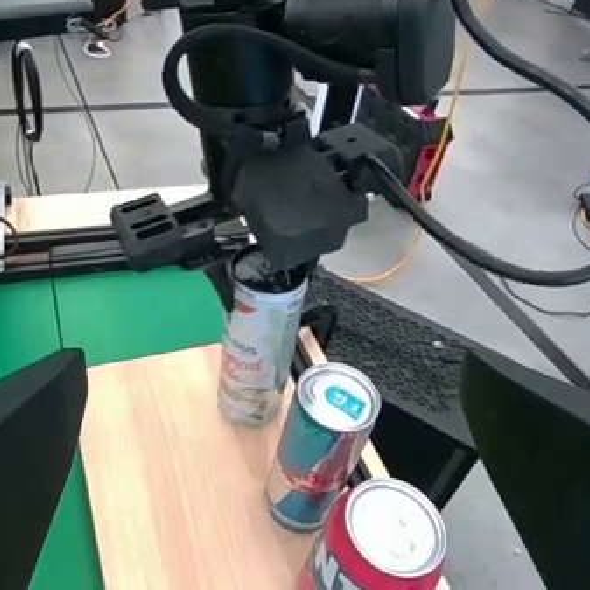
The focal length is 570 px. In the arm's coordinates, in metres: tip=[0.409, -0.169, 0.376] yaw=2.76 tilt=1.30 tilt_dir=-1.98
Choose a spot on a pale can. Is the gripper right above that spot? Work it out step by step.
Pale can: at (258, 354)
Spot straight below the gripper: below the image
Gap right in the image ≈ 0.038 m
Gap up in the image ≈ 0.224 m
Image right, in the arm's axes = (cos(yaw), sin(yaw)) = (cos(2.76), sin(2.76)) = (-0.928, 0.372)
Image up, in the arm's axes = (-sin(yaw), cos(yaw)) = (-0.372, -0.928)
Move = gap right × image right + gap up × image up = 0.038 × (-0.928, 0.372) + 0.224 × (-0.372, -0.928) = (-0.119, -0.194) m
Goal = tip + move = (0.409, -0.169) + (-0.119, -0.194) = (0.290, -0.363) m
Distance to move = √((-0.119)² + (-0.194)²) = 0.228 m
Lined up (within 0.02 m)? 0.228 ≥ 0.02, so no
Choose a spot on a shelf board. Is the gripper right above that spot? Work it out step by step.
Shelf board: at (165, 459)
Spot straight below the gripper: below the image
Gap right in the image ≈ -0.024 m
Gap up in the image ≈ 0.203 m
Image right, in the arm's axes = (cos(yaw), sin(yaw)) = (cos(2.76), sin(2.76)) = (-0.928, 0.372)
Image up, in the arm's axes = (-sin(yaw), cos(yaw)) = (-0.372, -0.928)
Move = gap right × image right + gap up × image up = -0.024 × (-0.928, 0.372) + 0.203 × (-0.372, -0.928) = (-0.053, -0.197) m
Goal = tip + move = (0.409, -0.169) + (-0.053, -0.197) = (0.356, -0.366) m
Distance to move = √((-0.053)² + (-0.197)²) = 0.204 m
Lined up (within 0.02 m)? 0.204 ≥ 0.02, so no
